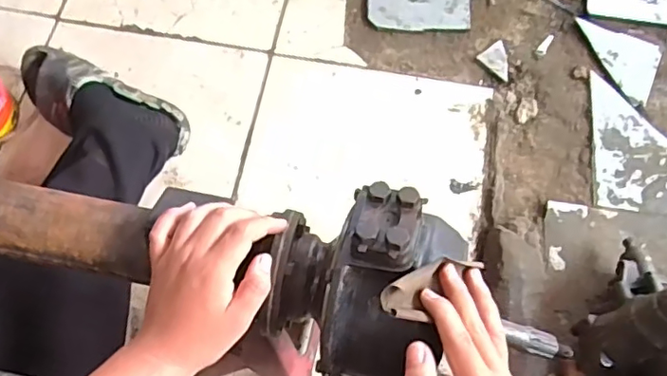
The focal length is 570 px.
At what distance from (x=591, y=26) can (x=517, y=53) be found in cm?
14.7

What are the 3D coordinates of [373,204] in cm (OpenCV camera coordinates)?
(3.3, 1.5, 48.3)

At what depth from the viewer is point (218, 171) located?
939mm

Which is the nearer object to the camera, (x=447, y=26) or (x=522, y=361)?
(x=522, y=361)

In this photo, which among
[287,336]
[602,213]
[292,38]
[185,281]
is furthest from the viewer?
[292,38]

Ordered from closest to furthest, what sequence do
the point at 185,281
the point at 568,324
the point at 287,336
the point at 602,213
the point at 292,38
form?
the point at 185,281 < the point at 287,336 < the point at 568,324 < the point at 602,213 < the point at 292,38

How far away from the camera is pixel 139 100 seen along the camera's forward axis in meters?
0.903

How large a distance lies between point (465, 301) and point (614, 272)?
490 millimetres

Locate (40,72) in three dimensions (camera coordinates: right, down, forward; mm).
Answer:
(-449, -175, 891)

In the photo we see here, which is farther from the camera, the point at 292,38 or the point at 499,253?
the point at 292,38

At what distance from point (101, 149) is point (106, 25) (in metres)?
0.376

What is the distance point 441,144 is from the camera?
96.5cm

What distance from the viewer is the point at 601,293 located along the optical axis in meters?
0.827

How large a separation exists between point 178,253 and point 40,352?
0.220 m

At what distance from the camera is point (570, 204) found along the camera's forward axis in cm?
90.5

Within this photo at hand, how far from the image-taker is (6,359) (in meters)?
0.553

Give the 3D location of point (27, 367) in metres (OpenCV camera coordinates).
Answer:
(-0.306, 0.180, 0.557)

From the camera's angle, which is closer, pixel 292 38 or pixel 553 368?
pixel 553 368

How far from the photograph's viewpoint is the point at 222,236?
19.01 inches

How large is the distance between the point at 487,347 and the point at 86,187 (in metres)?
0.556

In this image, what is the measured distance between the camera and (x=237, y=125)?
3.196ft

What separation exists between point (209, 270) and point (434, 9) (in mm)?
770

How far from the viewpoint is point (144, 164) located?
82.5 centimetres
